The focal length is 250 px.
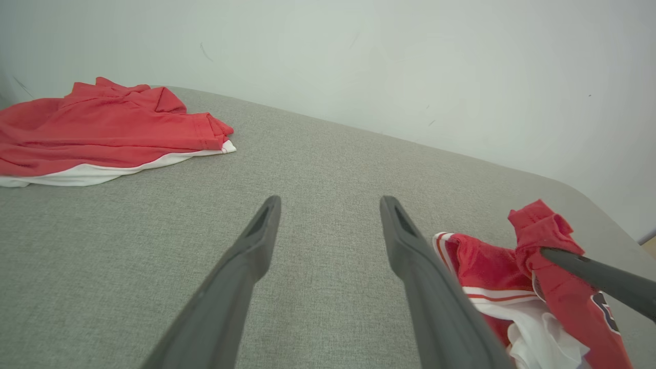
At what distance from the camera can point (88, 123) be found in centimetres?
26.3

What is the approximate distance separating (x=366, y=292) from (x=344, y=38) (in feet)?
1.637

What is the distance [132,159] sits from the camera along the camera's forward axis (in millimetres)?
240

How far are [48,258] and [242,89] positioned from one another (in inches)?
19.19

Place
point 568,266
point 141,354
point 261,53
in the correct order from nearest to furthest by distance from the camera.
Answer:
point 141,354, point 568,266, point 261,53

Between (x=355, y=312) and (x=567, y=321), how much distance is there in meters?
0.158

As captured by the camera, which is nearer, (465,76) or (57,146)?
(57,146)

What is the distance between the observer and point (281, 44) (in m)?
0.527

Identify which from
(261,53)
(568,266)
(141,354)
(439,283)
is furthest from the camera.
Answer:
(261,53)

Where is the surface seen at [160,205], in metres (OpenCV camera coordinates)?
(-0.152, 0.026, 0.227)

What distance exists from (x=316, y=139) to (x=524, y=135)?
2.075ft

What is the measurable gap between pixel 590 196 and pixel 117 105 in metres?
1.283

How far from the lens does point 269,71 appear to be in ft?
1.840

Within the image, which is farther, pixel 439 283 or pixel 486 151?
pixel 486 151

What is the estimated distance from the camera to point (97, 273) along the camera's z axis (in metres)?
0.176

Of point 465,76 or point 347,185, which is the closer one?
point 347,185

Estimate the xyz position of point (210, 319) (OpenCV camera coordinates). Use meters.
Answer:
(-0.026, 0.033, 0.057)

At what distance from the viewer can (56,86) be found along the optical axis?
0.560 metres

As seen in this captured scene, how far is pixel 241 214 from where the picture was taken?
0.790ft

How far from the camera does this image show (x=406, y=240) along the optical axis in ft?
0.262

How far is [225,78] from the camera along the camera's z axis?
567 millimetres

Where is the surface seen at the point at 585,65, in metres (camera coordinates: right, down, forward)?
(0.623, -0.268, 0.561)

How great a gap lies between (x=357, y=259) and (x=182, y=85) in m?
0.573
